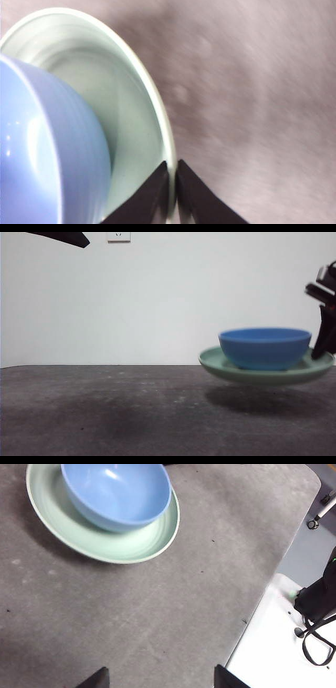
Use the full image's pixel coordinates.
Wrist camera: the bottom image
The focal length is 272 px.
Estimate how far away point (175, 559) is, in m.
0.442
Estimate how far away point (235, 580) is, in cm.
46.8
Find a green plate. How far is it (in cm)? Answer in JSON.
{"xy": [116, 549], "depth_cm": 40.3}
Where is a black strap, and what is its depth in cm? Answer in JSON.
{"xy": [328, 642], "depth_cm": 46.7}
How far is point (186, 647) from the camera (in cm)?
37.5
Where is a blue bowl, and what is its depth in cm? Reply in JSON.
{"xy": [116, 494], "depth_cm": 42.4}
